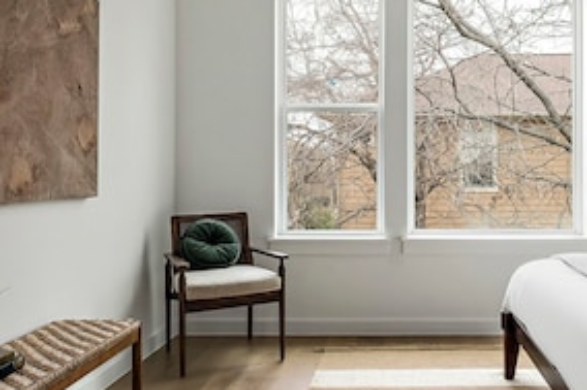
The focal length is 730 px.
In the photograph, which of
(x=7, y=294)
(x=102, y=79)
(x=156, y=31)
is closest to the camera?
(x=7, y=294)

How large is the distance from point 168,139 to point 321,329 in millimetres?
1516

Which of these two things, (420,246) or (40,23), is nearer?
(40,23)

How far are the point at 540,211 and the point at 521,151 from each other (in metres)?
0.41

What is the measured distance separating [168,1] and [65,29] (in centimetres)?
144

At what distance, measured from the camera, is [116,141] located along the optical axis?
3869 millimetres

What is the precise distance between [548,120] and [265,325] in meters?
2.23

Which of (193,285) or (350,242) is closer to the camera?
(193,285)

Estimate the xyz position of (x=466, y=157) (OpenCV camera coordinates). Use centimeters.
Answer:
(113, -24, 466)

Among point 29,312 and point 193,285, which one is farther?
point 193,285

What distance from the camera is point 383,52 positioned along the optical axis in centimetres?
460

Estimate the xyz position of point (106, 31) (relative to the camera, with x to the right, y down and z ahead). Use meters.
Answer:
(-0.91, -0.81, 3.73)

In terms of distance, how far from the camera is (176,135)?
4.76m

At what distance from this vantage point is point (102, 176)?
12.2 feet

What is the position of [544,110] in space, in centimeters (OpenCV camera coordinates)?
(163, -55, 456)

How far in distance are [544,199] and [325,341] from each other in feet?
5.46

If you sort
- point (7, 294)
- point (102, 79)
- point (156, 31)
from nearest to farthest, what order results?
1. point (7, 294)
2. point (102, 79)
3. point (156, 31)

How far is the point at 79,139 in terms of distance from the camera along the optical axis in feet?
11.1

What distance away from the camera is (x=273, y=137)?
4.69 m

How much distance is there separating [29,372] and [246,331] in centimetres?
230

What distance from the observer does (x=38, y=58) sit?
3.05 metres

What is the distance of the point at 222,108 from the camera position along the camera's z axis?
472cm

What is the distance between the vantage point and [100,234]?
12.1 feet
